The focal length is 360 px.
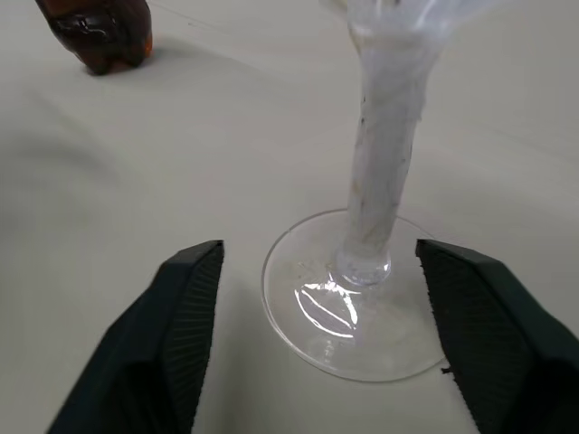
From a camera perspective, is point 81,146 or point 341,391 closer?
point 341,391

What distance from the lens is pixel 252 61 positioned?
0.28 m

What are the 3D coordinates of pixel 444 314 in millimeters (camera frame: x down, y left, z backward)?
(24, -39, -85)

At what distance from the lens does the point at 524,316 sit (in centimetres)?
6.2

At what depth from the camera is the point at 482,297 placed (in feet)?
0.23

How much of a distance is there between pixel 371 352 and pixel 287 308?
0.03 m

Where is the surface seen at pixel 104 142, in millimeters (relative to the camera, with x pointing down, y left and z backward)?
(-43, 104, -206)

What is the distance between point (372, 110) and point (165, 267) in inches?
2.20

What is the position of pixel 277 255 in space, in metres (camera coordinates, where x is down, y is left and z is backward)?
(0.015, 0.002, -0.135)

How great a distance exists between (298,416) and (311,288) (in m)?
0.04

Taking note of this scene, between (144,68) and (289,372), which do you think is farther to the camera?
(144,68)

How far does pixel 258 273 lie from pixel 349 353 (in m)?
0.04

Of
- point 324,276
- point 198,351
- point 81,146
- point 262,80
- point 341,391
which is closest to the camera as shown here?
point 198,351

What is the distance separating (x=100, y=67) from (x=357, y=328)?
0.27m

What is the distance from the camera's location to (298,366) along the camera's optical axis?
10.5 centimetres

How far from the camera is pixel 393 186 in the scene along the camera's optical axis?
3.57 inches

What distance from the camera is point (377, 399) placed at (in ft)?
0.32

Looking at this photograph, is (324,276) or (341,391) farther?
(324,276)

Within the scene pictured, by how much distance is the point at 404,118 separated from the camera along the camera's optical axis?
77mm

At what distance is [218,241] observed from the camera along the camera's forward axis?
10.1 cm

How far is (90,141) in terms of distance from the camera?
20.8 cm

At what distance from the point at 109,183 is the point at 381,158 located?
14.5 centimetres

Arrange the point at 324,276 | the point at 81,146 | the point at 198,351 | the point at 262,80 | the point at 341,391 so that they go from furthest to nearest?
the point at 262,80
the point at 81,146
the point at 324,276
the point at 341,391
the point at 198,351
